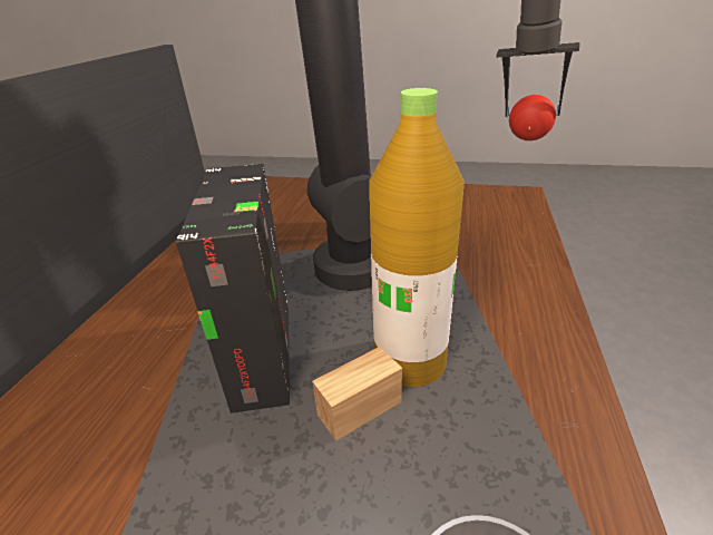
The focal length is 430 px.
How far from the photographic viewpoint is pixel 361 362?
1.490ft

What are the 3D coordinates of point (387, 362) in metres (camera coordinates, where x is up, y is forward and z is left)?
(-0.101, 0.453, -0.032)

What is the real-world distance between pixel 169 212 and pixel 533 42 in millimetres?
800

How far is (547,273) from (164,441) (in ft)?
1.872

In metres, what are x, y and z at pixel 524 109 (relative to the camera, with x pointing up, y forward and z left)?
(0.250, 0.680, -0.266)

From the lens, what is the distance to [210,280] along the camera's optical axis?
37.6cm

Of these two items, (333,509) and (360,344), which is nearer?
(333,509)

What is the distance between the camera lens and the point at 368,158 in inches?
23.00

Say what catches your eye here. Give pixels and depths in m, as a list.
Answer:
- box (238, 285): 0.383 m
- block (358, 392): 0.422 m
- bottle (414, 241): 0.386 m

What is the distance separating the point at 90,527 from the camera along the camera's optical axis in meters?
0.378

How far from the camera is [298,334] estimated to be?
0.574 metres

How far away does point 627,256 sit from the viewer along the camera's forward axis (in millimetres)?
2325

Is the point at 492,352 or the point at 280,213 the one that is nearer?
the point at 492,352

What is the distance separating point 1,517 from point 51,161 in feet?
1.710

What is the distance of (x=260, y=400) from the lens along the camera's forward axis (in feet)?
1.533

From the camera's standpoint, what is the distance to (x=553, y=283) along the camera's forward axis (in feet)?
2.114

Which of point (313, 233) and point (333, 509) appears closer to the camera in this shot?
point (333, 509)

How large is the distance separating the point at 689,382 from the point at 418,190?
179.3cm
